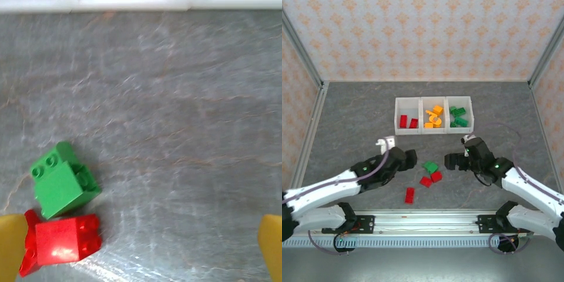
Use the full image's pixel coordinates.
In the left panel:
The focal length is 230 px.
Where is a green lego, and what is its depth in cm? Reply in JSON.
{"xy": [63, 182], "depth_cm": 18.5}
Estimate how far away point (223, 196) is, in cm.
17.8
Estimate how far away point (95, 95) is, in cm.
23.2
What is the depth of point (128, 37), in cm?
23.4
